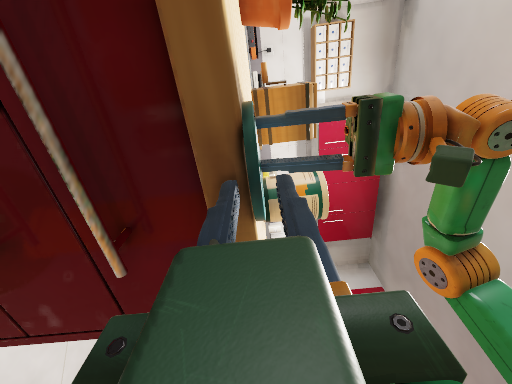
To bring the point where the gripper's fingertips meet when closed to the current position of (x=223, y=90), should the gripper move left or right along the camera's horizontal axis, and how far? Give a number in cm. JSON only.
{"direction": "left", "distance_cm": 2.3}

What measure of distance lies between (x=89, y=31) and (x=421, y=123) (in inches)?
11.20

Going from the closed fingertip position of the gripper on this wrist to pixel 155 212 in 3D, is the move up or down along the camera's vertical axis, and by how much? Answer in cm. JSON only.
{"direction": "down", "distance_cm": 2.4}

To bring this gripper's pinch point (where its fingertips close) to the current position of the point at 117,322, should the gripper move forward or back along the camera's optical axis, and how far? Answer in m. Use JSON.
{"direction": "back", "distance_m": 0.108}

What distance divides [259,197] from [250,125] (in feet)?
0.17

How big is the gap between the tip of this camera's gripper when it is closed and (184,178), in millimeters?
86

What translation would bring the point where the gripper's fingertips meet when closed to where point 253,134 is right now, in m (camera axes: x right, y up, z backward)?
(-0.003, 0.038, 0.006)

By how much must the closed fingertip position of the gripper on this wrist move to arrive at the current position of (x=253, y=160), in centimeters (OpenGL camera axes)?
(-0.3, 1.9, 0.7)

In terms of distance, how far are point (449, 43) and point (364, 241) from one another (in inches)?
95.09

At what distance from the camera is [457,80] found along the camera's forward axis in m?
1.59

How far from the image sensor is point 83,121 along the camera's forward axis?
0.634 feet

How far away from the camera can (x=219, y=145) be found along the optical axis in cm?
17.3

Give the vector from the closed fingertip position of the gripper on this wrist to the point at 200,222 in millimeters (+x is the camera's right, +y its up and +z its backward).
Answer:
(-60, -36, -72)

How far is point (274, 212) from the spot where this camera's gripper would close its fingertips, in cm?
27.0

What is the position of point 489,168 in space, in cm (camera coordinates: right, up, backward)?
(24.0, 2.4, -23.4)

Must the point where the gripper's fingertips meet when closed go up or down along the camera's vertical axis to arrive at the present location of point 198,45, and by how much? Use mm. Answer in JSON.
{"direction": "up", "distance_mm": 90}

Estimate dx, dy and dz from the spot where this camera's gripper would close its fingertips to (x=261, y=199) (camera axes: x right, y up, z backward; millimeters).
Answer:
(3, -9, -4)

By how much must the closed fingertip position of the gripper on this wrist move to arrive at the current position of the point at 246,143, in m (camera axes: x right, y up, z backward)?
(-0.008, 0.031, 0.007)

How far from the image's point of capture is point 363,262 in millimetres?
3442

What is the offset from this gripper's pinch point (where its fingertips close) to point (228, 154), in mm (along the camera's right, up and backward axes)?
(-22, 26, -8)
